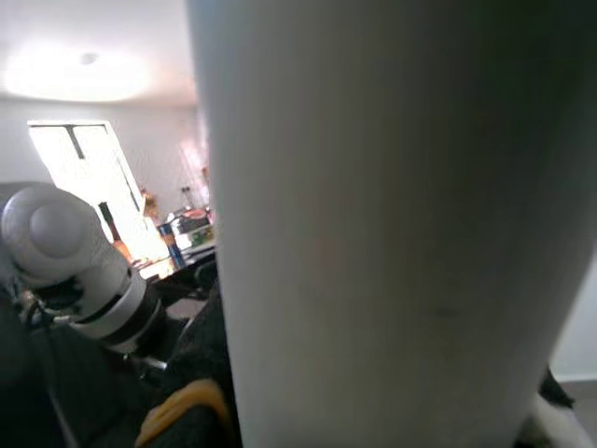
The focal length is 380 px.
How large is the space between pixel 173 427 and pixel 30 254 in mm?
239

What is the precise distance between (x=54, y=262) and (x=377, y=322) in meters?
0.269

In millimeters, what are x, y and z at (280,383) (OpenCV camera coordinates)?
(-3, 27, 63)

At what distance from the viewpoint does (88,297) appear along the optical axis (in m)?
0.284

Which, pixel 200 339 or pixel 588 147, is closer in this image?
pixel 588 147

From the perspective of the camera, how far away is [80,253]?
0.880ft

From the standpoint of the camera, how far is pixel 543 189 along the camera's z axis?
1.80 inches

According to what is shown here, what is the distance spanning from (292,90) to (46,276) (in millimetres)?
276

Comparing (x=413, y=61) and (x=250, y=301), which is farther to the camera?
(x=250, y=301)

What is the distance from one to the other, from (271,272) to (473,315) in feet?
0.096

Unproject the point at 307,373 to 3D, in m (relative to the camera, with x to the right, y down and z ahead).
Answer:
(0.001, 0.025, 0.061)

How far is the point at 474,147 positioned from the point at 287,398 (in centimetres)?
4.9

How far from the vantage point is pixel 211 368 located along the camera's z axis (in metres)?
0.069

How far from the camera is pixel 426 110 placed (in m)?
0.042

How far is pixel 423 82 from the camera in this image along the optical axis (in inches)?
1.64

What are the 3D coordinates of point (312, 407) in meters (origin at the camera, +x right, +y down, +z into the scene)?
(0.002, 0.031, 0.063)

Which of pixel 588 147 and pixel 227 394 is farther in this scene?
pixel 227 394

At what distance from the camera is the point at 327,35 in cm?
4.3

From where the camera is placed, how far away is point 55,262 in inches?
10.07

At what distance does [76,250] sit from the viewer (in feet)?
0.872

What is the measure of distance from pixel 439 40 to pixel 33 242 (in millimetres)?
279
